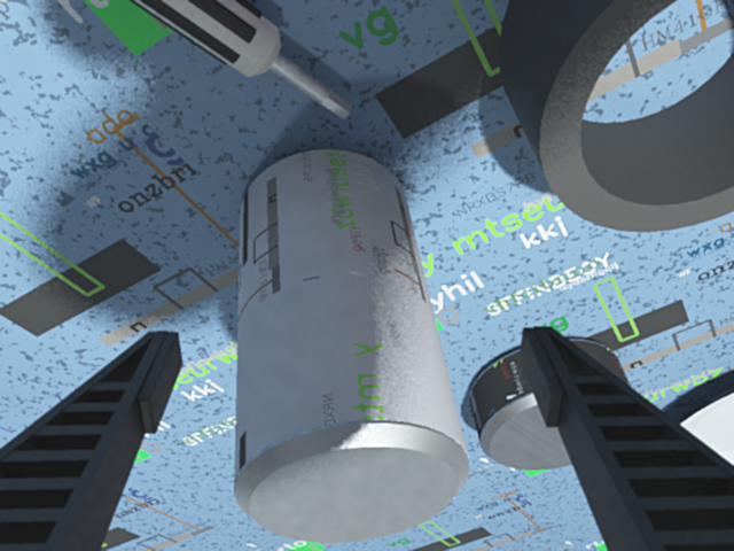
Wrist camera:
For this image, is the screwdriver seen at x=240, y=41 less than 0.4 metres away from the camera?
yes

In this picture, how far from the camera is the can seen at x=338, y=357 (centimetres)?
17.8

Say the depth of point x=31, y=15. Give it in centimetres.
20.0

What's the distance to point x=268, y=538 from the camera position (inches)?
19.4

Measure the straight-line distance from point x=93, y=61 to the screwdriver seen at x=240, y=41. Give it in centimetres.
5.3

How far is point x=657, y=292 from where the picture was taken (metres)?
0.332

